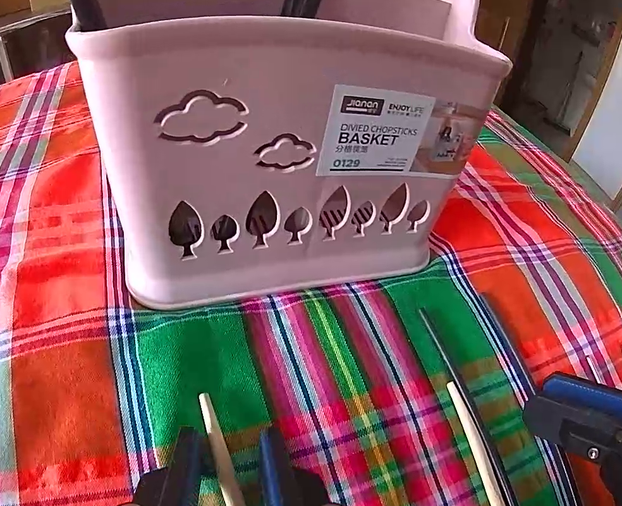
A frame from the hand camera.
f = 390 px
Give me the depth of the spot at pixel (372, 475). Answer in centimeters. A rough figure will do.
around 11 centimeters

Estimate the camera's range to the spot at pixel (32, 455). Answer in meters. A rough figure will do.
around 0.09 meters

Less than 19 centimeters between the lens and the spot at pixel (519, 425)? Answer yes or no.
yes

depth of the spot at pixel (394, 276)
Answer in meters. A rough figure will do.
around 0.18 meters

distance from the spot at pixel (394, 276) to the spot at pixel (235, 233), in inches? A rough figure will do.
around 3 inches

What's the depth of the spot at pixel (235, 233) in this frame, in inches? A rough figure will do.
around 6 inches

